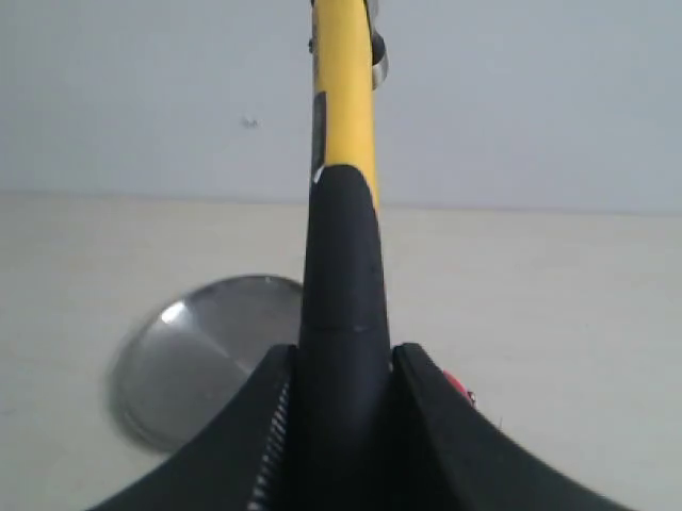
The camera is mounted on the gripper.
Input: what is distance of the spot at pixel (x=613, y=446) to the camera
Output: about 38.2 cm
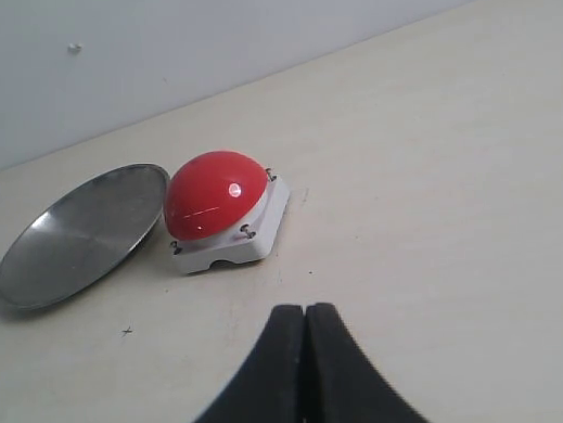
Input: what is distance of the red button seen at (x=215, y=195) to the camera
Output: about 40.9 cm
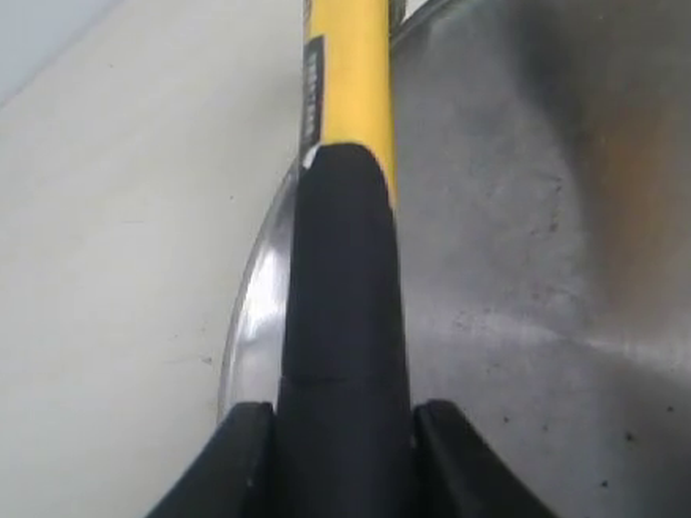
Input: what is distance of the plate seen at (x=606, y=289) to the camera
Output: about 17.2 cm
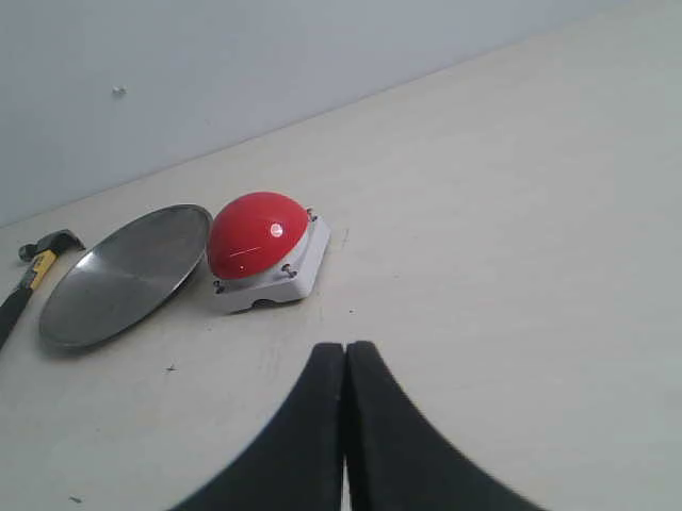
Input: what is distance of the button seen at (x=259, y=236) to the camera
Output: about 40.7 cm
